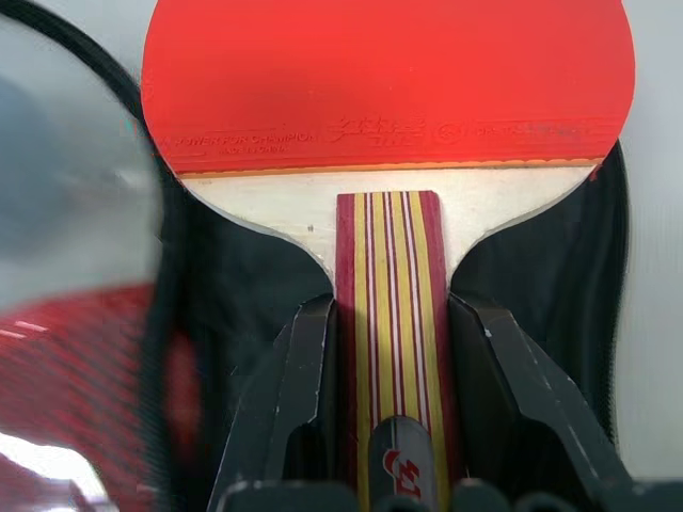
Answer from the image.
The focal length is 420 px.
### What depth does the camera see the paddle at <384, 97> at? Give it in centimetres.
Around 11.3 centimetres

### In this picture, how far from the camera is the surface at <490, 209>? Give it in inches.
Around 3.9 inches

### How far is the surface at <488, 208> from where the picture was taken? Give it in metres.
Around 0.100 metres

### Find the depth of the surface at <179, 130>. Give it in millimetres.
Around 112 millimetres

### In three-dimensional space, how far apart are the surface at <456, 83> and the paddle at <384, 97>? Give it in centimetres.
Around 2.0 centimetres

